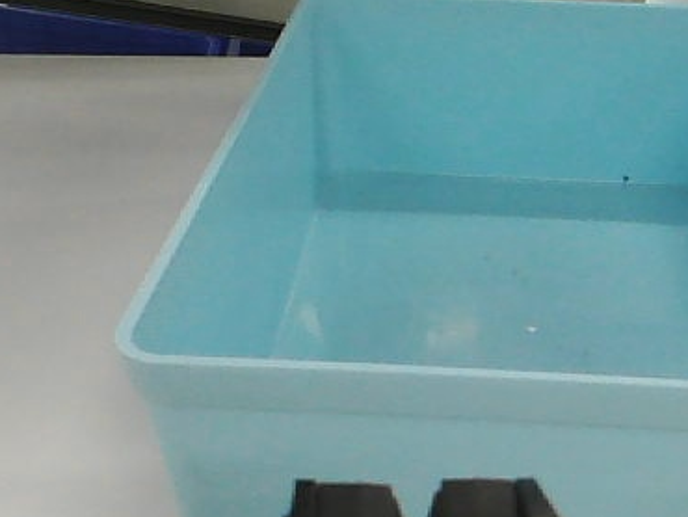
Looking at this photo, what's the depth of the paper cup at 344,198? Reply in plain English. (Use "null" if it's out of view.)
null
Between the surface at 335,41 and the surface at 601,129, how far is it? Reply in plain English.
15.6 centimetres
Please give distance of the surface at 621,23 from the surface at 378,307. Reply in plain English.
About 20.0 centimetres.
Depth to the light-blue matching tub at 519,281, please. Reply in plain English. (Use "null" if it's out of view.)
It's about 45.1 centimetres away.
